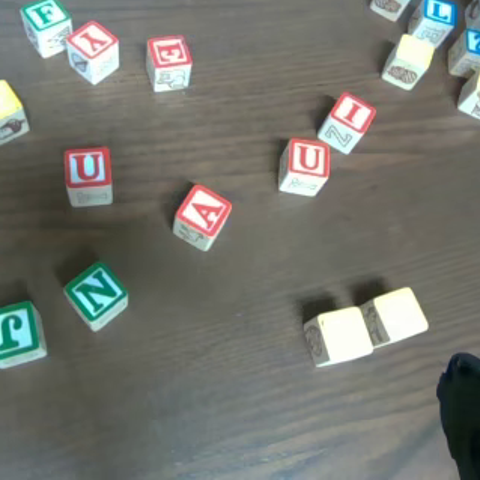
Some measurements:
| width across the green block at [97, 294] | 3 cm |
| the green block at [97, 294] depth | 30 cm |
